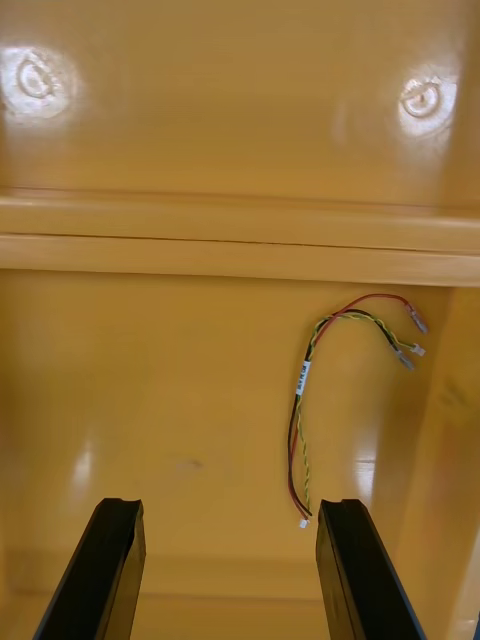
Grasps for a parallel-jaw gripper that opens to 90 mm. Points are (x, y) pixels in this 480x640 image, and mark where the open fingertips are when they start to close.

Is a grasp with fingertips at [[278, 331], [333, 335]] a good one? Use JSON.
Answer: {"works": false, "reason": "slips"}

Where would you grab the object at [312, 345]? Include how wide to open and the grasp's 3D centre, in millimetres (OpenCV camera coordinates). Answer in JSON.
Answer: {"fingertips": [[280, 376], [320, 380]], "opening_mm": 27, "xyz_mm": [45, 38, 256]}

